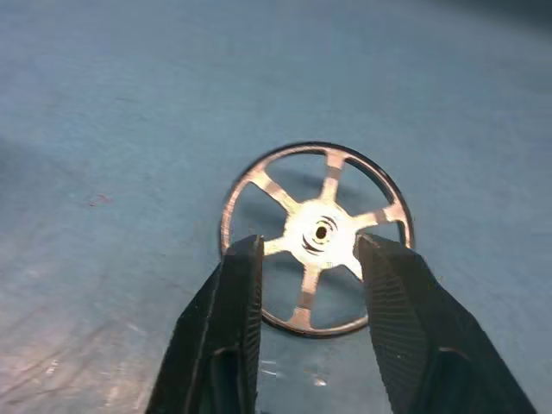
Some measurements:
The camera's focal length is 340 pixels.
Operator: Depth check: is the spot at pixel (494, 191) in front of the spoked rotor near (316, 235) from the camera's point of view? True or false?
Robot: false
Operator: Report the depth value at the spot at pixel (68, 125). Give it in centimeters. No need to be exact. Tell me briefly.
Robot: Around 20 centimetres.
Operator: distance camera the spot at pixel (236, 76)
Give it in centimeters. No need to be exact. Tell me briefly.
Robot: Close to 24 centimetres.
